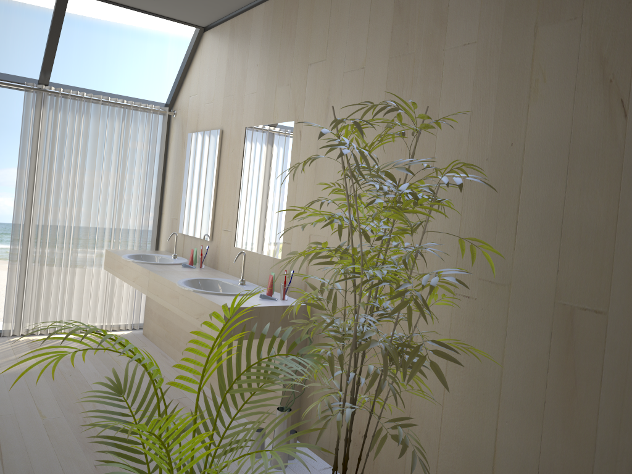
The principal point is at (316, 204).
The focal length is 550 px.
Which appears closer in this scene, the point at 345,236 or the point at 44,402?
the point at 345,236

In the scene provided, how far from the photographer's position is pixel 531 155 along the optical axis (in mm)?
2018

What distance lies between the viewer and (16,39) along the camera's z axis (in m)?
13.3

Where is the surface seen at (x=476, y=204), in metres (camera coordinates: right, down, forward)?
(0.65, 0.00, 2.21)

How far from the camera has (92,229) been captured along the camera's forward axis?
4780 mm

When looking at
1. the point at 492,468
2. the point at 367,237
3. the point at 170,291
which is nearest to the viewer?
the point at 367,237

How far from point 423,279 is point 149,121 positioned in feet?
13.0

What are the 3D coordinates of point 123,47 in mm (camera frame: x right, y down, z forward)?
(-5053, -4113, 14314)

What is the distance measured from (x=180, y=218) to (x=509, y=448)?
3.43 meters

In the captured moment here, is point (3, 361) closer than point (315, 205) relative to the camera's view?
No

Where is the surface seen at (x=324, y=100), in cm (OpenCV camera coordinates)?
(5, -60, 314)

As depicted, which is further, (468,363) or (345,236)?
(345,236)

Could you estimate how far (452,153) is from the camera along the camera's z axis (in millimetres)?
2327

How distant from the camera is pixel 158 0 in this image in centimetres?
411

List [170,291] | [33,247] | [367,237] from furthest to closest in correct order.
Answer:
[33,247] > [170,291] > [367,237]

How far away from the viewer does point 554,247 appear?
1916 mm

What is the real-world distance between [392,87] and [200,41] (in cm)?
263

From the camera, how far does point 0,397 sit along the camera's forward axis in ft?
10.8

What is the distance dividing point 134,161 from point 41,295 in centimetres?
137

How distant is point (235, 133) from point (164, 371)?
1.84m

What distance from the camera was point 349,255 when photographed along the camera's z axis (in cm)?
185

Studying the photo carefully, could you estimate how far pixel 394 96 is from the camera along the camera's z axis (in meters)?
2.66

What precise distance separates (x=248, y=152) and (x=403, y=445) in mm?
2540
